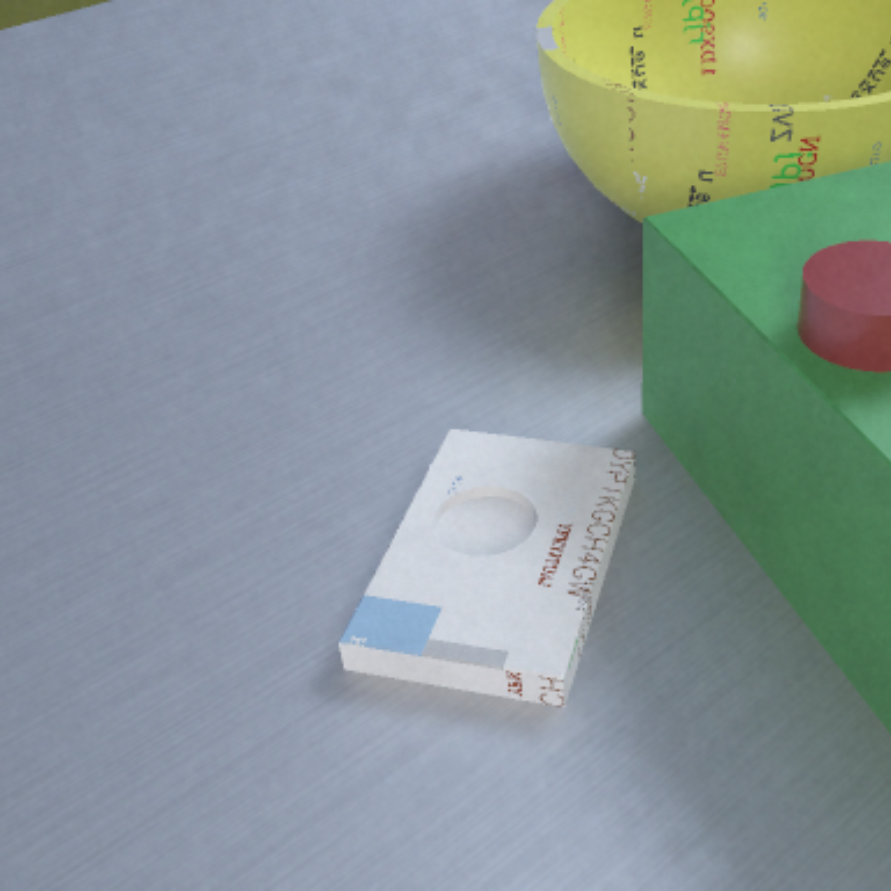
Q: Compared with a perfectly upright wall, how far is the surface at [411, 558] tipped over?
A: Around 90 degrees.
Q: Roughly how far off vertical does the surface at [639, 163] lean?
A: Around 13 degrees.
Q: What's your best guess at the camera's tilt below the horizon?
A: Around 38 degrees.
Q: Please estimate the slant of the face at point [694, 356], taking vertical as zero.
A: Around 0 degrees.
